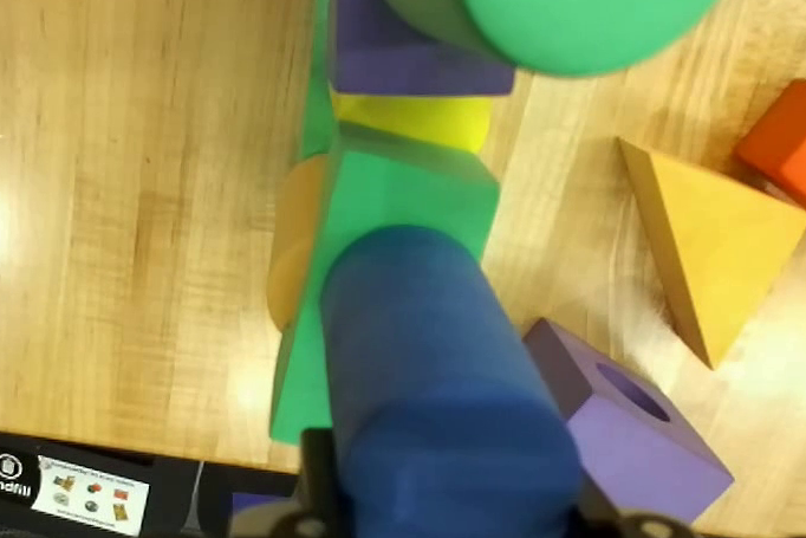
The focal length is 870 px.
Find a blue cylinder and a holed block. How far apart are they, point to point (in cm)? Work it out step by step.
Blue cylinder: pixel (461, 474), depth ~ 13.4 cm
Holed block: pixel (650, 462), depth ~ 34.7 cm
Offset across the image ~ 12.2 cm
Depth offset = 34.7 - 13.4 = 21.3 cm
Straight-line distance = sqrt(offset across the image**2 + depth offset**2) = sqrt(12.2**2 + 21.3**2) = 24.5 cm
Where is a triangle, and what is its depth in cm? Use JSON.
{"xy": [725, 232], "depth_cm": 34.4}
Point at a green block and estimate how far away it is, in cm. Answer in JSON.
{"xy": [403, 181], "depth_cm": 19.0}
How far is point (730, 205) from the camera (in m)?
0.338
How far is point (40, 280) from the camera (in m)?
0.406
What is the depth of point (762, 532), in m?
0.455
